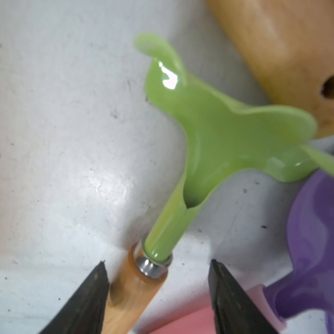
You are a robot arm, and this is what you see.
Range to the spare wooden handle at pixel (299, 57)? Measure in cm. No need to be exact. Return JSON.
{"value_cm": 5}
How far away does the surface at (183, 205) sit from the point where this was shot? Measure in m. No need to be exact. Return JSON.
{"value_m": 0.08}
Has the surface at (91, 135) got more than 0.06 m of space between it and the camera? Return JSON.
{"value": true}
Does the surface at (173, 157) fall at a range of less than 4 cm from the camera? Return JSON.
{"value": false}
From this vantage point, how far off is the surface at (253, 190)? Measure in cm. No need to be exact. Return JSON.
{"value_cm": 8}
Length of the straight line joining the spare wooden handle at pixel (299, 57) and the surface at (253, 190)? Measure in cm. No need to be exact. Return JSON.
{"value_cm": 5}
